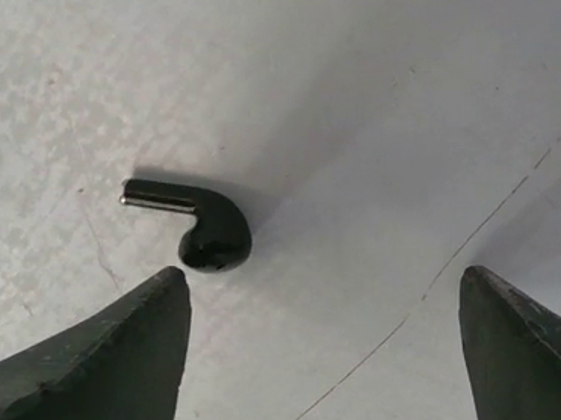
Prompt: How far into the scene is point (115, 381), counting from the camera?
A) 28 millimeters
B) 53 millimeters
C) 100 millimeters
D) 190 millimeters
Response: C

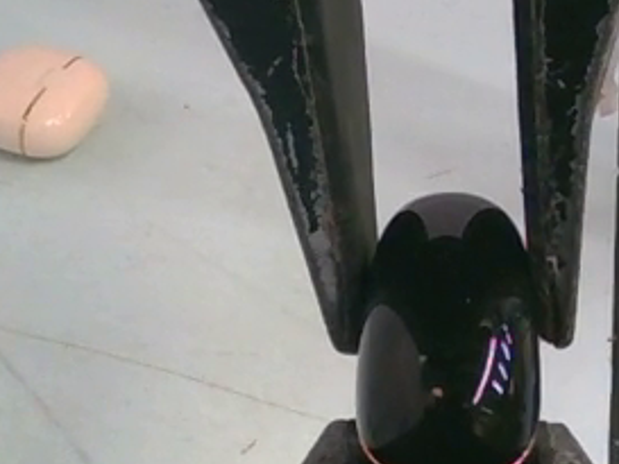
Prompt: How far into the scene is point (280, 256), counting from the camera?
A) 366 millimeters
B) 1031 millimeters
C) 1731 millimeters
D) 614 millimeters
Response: A

